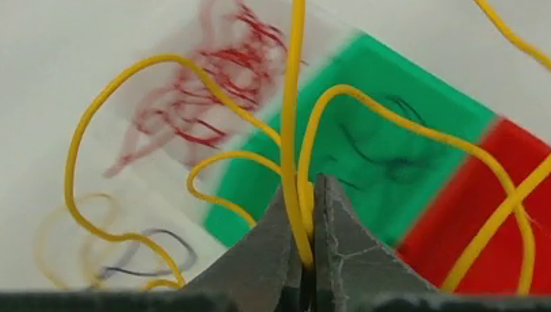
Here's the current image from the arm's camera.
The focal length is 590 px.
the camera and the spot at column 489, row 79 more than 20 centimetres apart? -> yes
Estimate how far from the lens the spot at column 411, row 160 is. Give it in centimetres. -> It's roughly 45.8 centimetres from the lens.
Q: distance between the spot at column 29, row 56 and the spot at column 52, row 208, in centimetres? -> They're about 16.4 centimetres apart.
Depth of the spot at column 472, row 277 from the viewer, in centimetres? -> That's 41.9 centimetres.
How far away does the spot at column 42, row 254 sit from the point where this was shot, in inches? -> Around 17.8 inches.
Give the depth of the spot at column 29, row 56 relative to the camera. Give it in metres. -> 0.550 metres or so.
